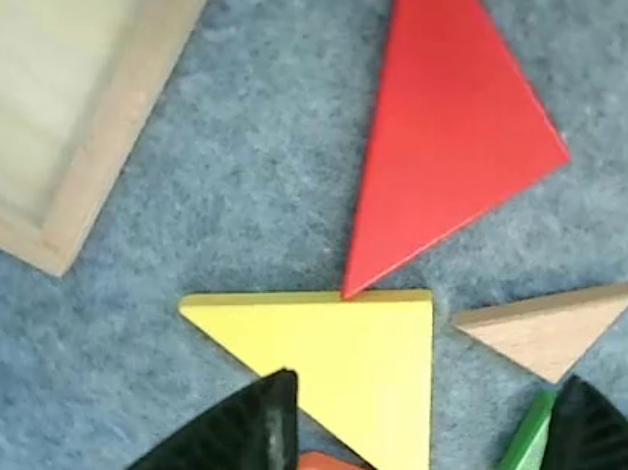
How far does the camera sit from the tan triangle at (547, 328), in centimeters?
Approximately 18.1 centimeters.
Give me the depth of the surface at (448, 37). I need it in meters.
Approximately 0.160 meters.
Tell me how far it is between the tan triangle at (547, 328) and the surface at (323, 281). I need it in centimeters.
Approximately 6.2 centimeters.
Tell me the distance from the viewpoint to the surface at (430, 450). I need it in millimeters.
Approximately 209 millimeters.
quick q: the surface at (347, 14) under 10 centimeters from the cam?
No.
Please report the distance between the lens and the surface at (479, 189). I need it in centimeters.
Approximately 17.0 centimeters.
